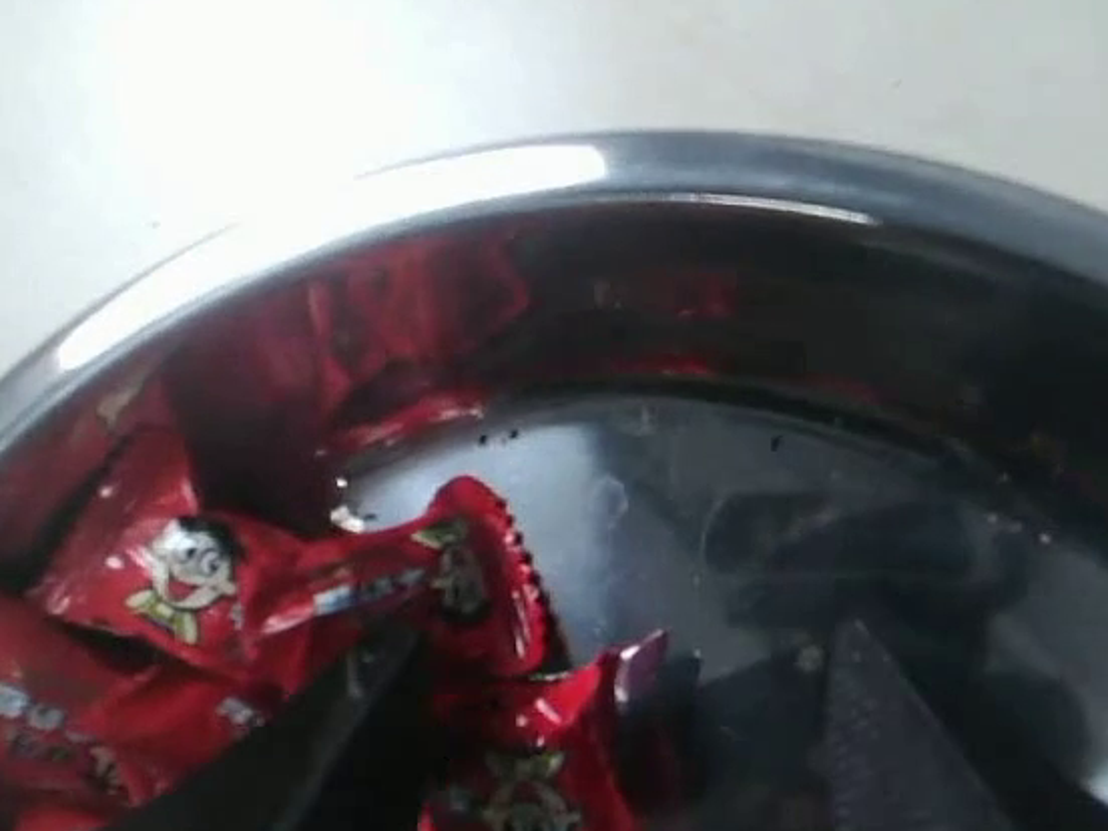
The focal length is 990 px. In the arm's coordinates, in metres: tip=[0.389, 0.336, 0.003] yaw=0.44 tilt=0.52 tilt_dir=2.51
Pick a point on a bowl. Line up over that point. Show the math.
Bowl: at (603, 181)
Spot straight below the gripper: (661, 671)
Offset right in the picture ≈ -0.001 m
Offset up in the picture ≈ 0.057 m
Picture right, in the arm's axes = (cos(yaw), sin(yaw)) = (cos(0.44), sin(0.44)) = (0.905, 0.426)
Picture up, in the arm's axes = (-sin(yaw), cos(yaw)) = (-0.426, 0.905)
Move = offset right * picture right + offset up * picture up = -0.001 * (0.905, 0.426) + 0.057 * (-0.426, 0.905) = (-0.025, 0.051) m
Target = tip + move = (0.389, 0.336) + (-0.025, 0.051) = (0.364, 0.387) m
Length of the move = sqrt((-0.025)^2 + 0.051^2) = 0.057 m
Lined up to begin with (within 0.02 m)? 0.057 >= 0.02, so no
